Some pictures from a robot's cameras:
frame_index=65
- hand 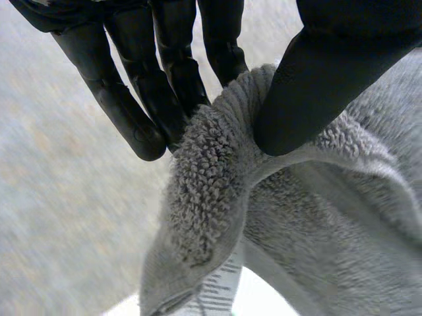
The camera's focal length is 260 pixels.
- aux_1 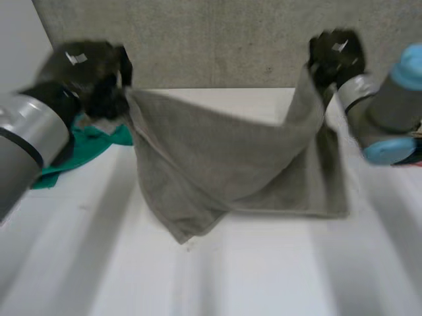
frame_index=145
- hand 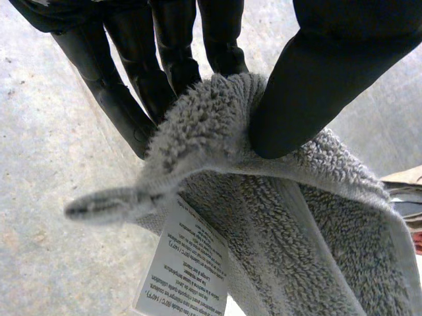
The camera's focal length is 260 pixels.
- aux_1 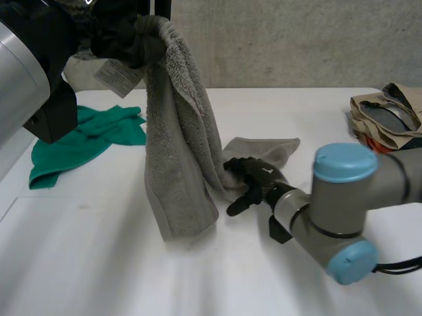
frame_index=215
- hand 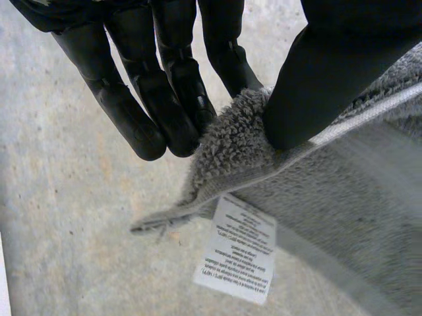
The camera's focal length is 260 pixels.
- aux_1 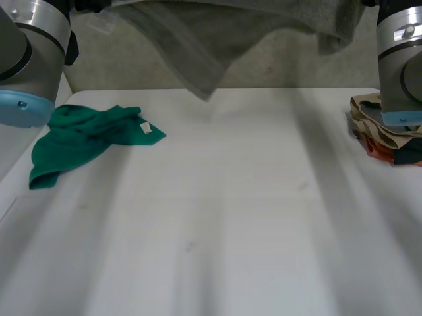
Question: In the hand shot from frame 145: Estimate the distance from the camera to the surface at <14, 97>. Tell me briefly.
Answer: The surface at <14, 97> is at a depth of 65.3 centimetres.

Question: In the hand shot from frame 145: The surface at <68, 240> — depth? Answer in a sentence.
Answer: The surface at <68, 240> appears at a camera distance of 64.8 centimetres.

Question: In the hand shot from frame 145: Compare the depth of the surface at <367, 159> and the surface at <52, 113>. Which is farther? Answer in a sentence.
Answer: Measured from the camera, the farther of the surface at <367, 159> and the surface at <52, 113> is the surface at <367, 159>.

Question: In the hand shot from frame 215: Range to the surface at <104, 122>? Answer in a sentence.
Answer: The camera sees the surface at <104, 122> at a depth of 58.5 centimetres.

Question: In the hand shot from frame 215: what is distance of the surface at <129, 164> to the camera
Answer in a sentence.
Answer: Measured from the camera, the surface at <129, 164> is 56.2 centimetres away.

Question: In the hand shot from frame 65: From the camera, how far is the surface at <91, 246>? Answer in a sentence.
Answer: The estimated depth of the surface at <91, 246> from the camera is 62.4 centimetres.

